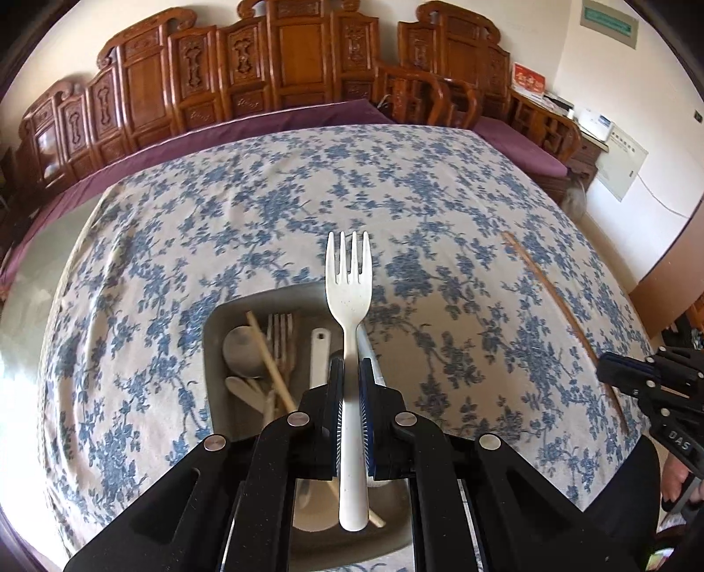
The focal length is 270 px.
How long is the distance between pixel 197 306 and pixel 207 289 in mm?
24

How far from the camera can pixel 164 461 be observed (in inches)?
6.63

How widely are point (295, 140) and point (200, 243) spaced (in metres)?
0.325

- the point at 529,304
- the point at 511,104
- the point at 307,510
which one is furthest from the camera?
the point at 511,104

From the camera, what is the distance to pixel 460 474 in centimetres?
6.3

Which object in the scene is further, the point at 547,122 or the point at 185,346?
the point at 547,122

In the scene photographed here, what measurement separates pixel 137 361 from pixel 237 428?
0.143 meters

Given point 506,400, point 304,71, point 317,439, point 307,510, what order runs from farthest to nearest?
point 304,71 → point 506,400 → point 307,510 → point 317,439

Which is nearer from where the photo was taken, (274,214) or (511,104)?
(274,214)

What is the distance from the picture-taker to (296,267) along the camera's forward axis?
0.966 feet

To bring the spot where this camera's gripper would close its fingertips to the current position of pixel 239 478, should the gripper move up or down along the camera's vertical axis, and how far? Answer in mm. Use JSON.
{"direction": "down", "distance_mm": 19}

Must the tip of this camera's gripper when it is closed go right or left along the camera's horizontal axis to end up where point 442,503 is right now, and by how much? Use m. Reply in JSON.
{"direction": "right", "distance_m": 0.021}

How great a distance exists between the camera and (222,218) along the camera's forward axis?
33.9 cm

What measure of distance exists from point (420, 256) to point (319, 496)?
271 millimetres

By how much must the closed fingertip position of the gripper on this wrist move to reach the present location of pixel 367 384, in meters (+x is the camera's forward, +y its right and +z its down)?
(-0.033, 0.006, -0.003)

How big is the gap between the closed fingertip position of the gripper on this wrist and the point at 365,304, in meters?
0.035

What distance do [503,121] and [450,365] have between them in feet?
5.148

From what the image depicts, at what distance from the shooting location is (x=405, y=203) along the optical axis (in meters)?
0.367

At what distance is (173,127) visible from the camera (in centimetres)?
81.5

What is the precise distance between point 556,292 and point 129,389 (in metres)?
0.536

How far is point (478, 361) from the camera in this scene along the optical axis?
0.796 feet

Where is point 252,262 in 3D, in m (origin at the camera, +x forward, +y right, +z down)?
(0.296, -0.115, -0.043)

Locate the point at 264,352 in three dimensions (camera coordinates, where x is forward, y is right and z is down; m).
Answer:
(0.206, -0.069, 0.042)

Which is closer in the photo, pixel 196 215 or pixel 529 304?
pixel 529 304

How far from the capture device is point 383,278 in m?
0.292

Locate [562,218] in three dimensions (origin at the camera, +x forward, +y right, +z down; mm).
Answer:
(408, 429, -165)

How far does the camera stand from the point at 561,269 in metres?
0.325
